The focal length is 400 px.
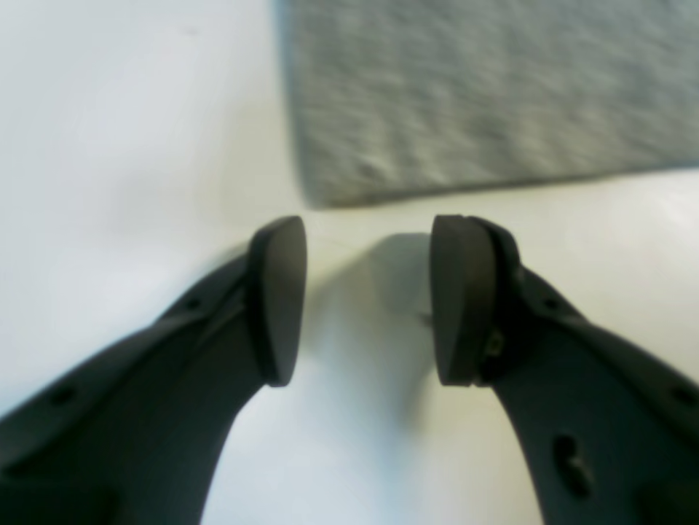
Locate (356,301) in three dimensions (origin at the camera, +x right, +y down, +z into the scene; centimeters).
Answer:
(0.2, 1.1, 11.4)

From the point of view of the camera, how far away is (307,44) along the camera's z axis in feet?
0.40

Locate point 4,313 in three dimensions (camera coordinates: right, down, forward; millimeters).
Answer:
(-109, 16, 133)

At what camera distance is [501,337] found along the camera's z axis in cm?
8.0

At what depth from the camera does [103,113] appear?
0.433 ft

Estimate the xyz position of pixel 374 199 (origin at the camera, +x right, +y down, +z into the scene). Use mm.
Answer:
(8, -18, 115)

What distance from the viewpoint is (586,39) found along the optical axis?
0.359 ft

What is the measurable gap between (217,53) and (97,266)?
0.08m

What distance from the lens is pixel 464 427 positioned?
0.11m

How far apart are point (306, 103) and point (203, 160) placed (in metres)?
0.04

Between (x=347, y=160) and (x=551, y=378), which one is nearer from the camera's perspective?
(x=551, y=378)

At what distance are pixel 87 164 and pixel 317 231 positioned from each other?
0.256 ft

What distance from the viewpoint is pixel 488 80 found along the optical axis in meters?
0.11

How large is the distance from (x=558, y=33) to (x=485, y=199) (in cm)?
5.3

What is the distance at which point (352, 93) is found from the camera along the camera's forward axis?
119 millimetres

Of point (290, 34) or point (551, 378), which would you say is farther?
point (290, 34)

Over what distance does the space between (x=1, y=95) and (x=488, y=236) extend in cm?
16.3

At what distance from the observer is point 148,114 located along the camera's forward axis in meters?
0.13

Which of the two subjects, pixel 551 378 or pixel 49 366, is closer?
pixel 551 378

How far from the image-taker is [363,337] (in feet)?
0.37

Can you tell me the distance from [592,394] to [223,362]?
66 mm
